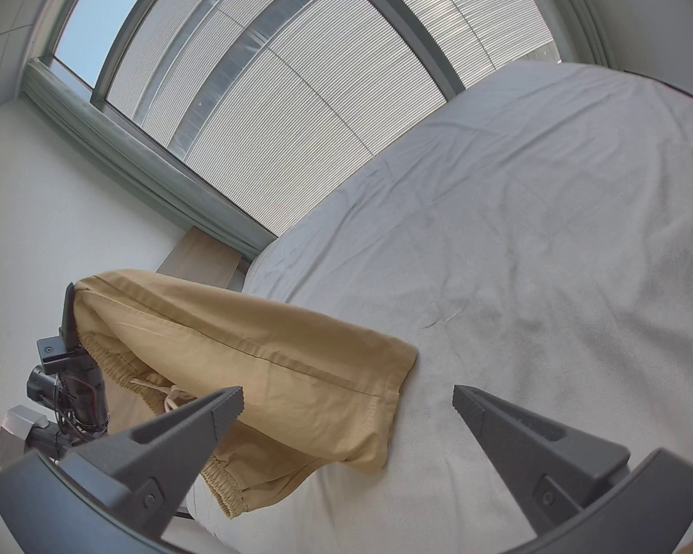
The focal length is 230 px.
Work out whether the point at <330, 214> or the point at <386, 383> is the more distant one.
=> the point at <330, 214>
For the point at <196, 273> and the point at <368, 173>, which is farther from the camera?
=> the point at <196, 273>
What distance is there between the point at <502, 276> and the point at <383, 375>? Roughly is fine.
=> approx. 238 millimetres
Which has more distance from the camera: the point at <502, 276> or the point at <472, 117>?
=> the point at <472, 117>
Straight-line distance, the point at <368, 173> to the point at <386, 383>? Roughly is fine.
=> approx. 892 millimetres
